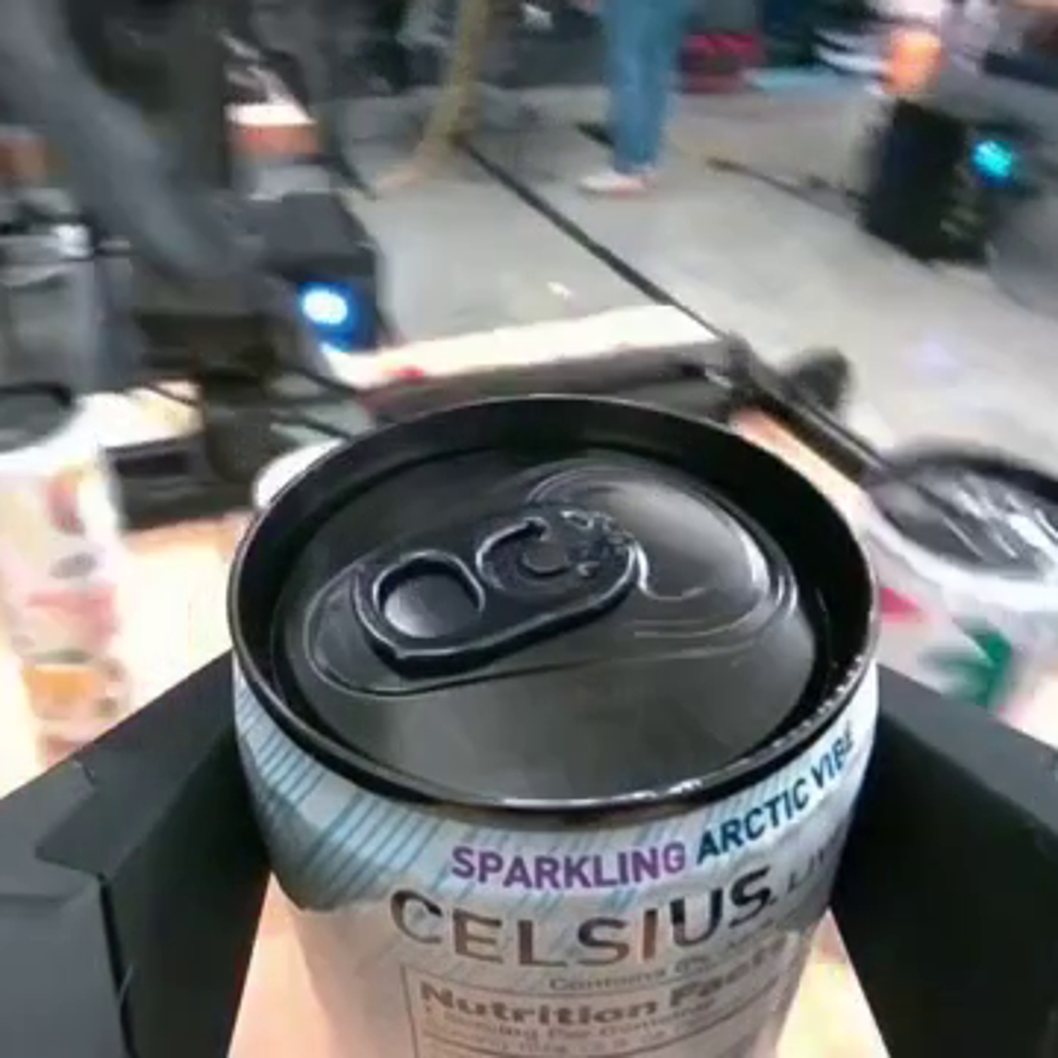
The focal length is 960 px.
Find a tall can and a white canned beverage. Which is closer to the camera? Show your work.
Tall can: at (551, 592), depth ~ 8.1 cm
White canned beverage: at (30, 468), depth ~ 35.4 cm
Compare the depths: 8.1 < 35.4
Answer: tall can
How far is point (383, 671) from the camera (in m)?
0.078
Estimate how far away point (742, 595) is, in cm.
8.1
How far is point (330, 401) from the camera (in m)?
0.600
